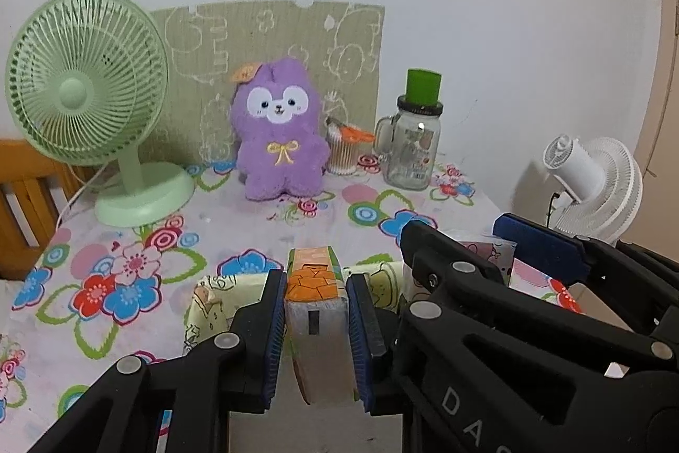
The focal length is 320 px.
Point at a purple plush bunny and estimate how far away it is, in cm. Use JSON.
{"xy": [276, 110], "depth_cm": 45.3}
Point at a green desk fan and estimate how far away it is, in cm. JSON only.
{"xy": [87, 65], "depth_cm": 25.4}
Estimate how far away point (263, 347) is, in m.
0.074
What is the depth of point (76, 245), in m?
0.364
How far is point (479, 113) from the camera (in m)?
0.614
